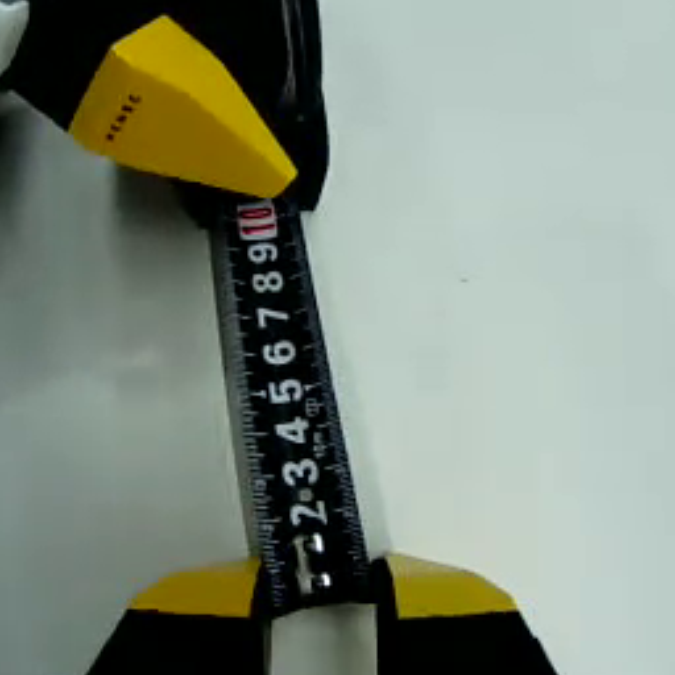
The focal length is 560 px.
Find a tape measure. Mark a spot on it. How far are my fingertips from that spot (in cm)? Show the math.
Where the fingertips would meet: at (321, 554), depth: about 12.5 cm
Tape measure: at (288, 433), depth: about 12.3 cm
Forward = object depth - fingertip depth = 12.3 - 12.5 = -0.2 cm
Right of the fingertips: about -0.8 cm
Down from the fingertips: about -3.1 cm
Straight-line distance = sqrt(forward^2 + right^2 + down^2) = sqrt((-0.2)^2 + (-0.8)^2 + (-3.1)^2) = 3.2 cm
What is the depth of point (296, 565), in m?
0.111
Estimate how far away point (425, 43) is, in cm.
19.4
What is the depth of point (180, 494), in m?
0.133
